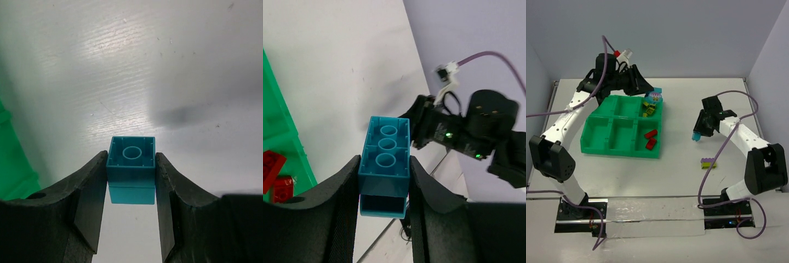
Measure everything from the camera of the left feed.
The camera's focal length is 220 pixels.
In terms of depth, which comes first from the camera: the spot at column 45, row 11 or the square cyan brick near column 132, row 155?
the square cyan brick near column 132, row 155

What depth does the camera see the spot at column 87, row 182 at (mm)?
about 92 millimetres

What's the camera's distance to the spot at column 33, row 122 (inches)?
about 10.5 inches

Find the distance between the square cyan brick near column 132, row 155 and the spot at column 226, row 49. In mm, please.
about 118 millimetres

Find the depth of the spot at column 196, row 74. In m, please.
about 0.189 metres

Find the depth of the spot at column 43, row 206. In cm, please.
about 5.5 centimetres

